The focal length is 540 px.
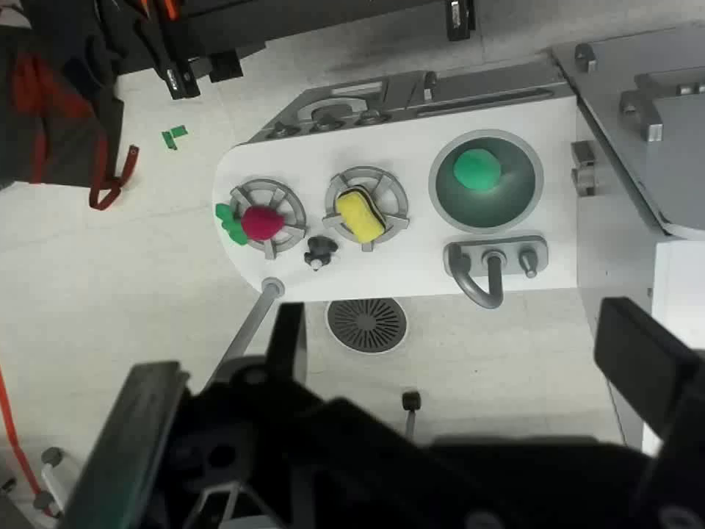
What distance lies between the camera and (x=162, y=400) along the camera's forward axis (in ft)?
0.344

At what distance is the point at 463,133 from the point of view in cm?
77.2

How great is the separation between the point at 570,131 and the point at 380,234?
0.301 metres

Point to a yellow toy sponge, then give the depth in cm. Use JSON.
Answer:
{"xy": [361, 214], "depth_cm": 80.0}

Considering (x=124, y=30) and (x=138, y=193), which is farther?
(x=138, y=193)

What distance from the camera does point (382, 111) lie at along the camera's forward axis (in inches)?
33.13

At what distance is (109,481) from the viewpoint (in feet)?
0.286

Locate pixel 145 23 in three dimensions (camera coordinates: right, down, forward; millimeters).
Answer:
(-302, -353, 793)

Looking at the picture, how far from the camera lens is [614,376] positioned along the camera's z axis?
6.04 inches

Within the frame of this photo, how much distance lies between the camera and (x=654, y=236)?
0.424 metres

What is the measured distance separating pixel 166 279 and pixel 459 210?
42.93 inches

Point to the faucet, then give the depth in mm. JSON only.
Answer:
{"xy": [493, 275], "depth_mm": 775}

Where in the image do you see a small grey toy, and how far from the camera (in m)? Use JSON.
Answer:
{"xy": [319, 250], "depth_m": 0.908}

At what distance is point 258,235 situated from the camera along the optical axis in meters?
0.895

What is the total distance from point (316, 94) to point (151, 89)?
1.748 ft

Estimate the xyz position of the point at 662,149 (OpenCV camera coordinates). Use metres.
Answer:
(0.291, -0.108, 0.503)

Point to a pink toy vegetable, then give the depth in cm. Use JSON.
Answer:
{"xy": [263, 221], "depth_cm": 88.0}

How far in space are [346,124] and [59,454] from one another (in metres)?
2.038

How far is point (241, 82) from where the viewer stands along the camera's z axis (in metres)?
1.281

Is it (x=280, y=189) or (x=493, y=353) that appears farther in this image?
(x=493, y=353)

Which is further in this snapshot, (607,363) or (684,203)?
(684,203)

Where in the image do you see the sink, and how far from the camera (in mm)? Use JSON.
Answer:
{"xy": [487, 210], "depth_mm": 824}
